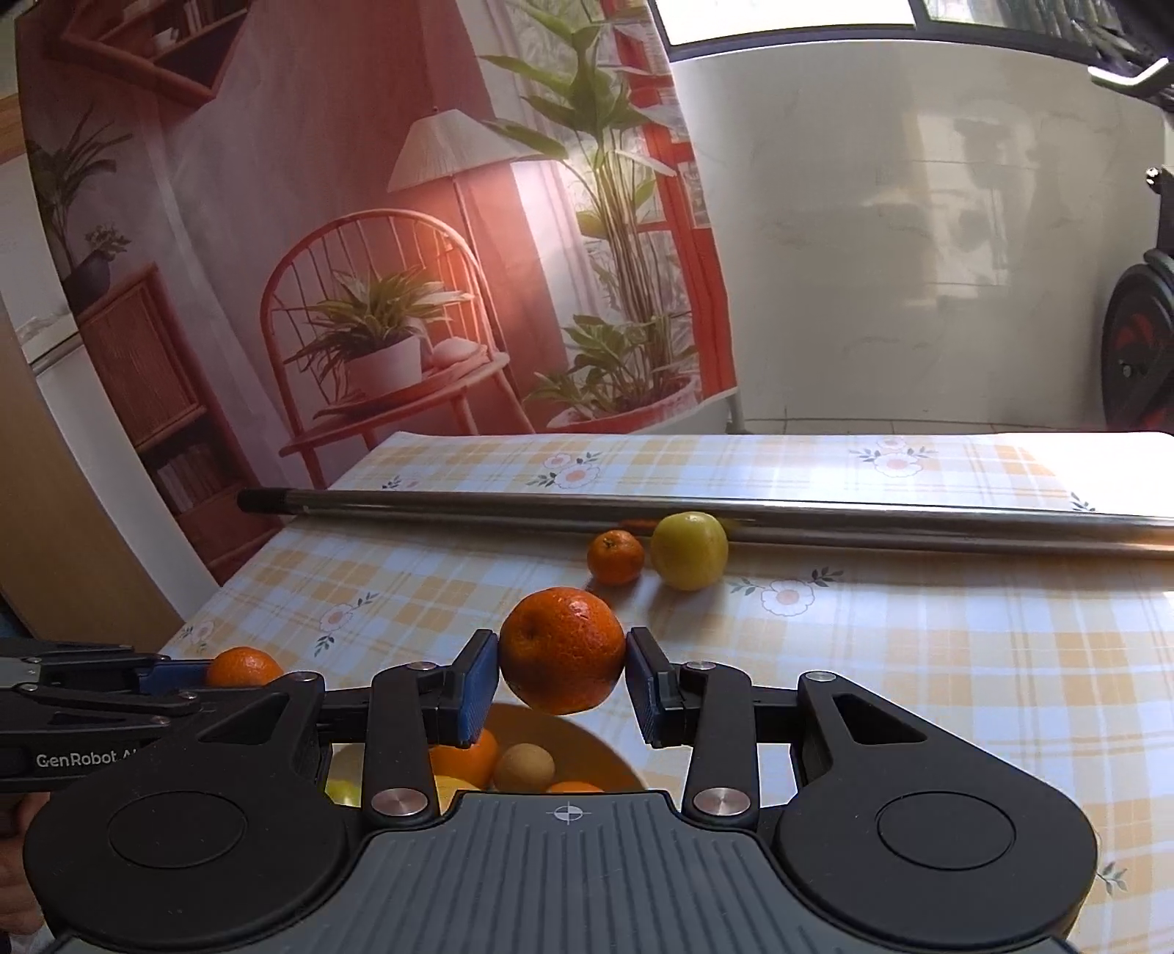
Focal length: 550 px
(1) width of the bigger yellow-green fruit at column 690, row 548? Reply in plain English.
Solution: Width-wise, the bigger yellow-green fruit at column 690, row 548 comes in at 4.5 cm.
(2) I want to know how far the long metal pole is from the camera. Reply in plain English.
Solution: From the lens, the long metal pole is about 32.4 cm away.
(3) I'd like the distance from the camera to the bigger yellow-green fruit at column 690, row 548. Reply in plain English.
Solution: Looking through the camera, the bigger yellow-green fruit at column 690, row 548 is about 30.1 cm away.
